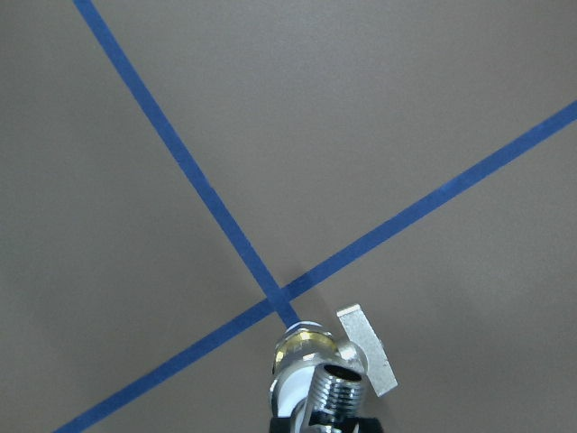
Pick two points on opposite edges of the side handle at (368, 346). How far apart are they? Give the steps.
Real size ≈ 4.6 cm
Opposite edges: (349, 307), (390, 390)
Size in pixels = √((390 - 349)² + (390 - 307)²) = 93 px
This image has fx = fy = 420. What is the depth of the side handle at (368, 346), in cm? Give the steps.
Depth = focal length · real size / size in pixels = 420 · 4.6 / 93 = 20.8 cm
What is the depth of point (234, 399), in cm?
26.5
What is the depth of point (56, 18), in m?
0.264
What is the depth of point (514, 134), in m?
0.253
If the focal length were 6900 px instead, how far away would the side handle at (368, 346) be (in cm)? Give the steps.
Depth = focal length · real size / size in pixels = 6900 · 4.6 / 93 = 341.3 cm
